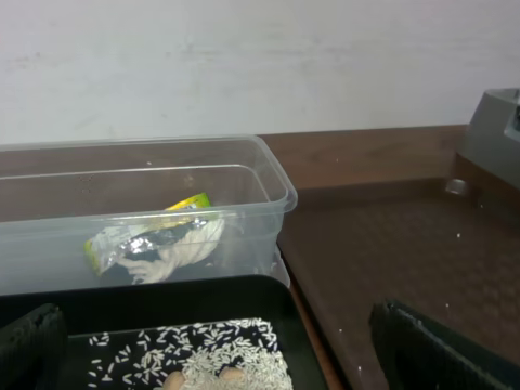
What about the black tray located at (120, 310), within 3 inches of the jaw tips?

no

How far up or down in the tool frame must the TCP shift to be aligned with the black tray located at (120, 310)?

down 4.8 inches

